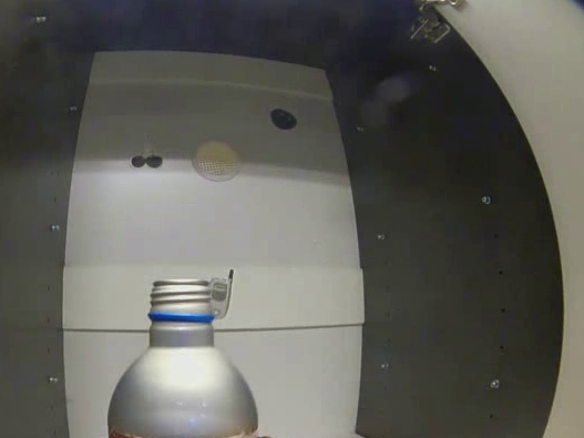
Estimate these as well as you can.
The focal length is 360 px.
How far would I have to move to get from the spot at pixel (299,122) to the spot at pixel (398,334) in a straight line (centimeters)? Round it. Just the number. 29
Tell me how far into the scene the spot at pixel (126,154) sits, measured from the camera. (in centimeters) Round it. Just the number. 34
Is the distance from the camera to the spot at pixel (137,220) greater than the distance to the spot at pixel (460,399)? yes
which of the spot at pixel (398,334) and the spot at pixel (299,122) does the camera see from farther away spot at pixel (299,122)
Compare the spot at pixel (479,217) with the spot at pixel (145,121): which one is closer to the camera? spot at pixel (479,217)
